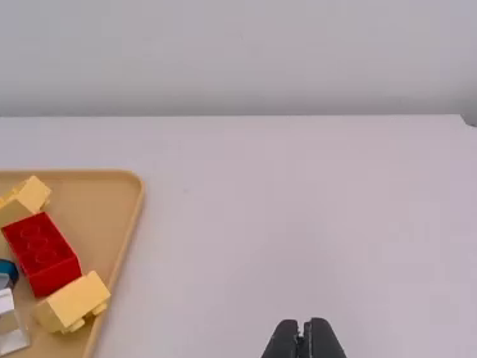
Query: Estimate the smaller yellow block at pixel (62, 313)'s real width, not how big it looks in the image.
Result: Best guess: 2.4cm.
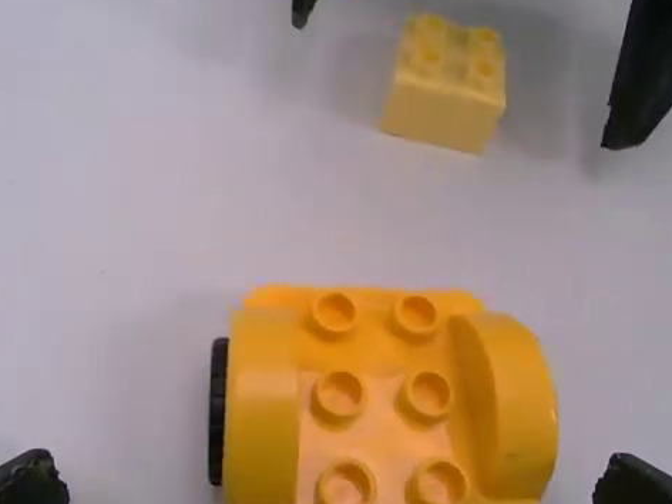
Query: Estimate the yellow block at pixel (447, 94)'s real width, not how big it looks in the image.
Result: Best guess: 3.2cm.
